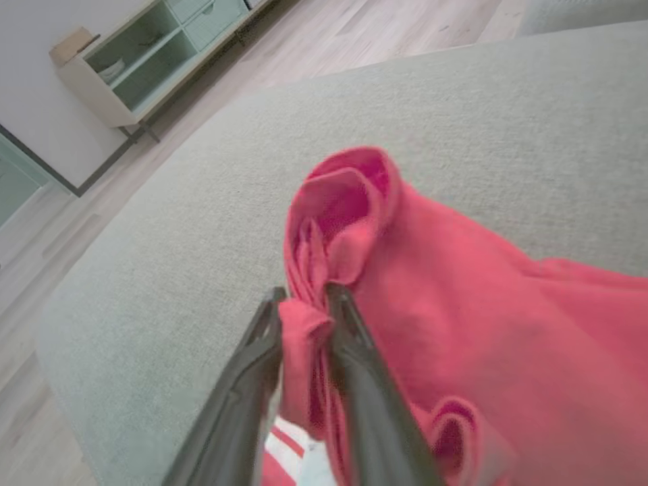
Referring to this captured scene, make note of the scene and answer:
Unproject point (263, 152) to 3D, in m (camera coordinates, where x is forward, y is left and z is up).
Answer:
(0.386, 0.070, 0.104)

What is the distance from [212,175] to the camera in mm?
411

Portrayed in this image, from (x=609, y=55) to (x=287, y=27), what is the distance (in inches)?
104.59

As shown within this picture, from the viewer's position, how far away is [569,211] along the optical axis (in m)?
0.163

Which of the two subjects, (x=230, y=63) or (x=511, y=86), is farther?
(x=230, y=63)

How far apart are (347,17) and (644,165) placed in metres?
2.116

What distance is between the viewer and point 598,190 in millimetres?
163

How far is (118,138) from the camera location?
7.968ft

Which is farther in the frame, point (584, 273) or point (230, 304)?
point (230, 304)

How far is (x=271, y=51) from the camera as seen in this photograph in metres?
2.214

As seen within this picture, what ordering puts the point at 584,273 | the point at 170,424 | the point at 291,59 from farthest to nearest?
the point at 291,59 → the point at 170,424 → the point at 584,273

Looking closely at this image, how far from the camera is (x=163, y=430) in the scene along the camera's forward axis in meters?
0.200

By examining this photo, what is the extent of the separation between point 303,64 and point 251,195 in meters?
1.671

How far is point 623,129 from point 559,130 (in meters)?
0.029

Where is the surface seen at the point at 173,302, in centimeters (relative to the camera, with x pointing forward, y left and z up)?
(28.1, 13.3, -5.2)

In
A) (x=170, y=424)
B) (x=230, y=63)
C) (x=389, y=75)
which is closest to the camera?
(x=170, y=424)

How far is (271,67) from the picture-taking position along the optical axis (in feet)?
6.518

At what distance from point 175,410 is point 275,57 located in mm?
2264

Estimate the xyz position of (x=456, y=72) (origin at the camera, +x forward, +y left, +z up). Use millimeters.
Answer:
(304, -114, 147)

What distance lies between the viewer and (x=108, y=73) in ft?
6.686

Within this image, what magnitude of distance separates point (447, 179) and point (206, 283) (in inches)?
7.83

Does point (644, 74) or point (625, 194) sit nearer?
point (625, 194)

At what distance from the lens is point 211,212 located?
34.8 cm
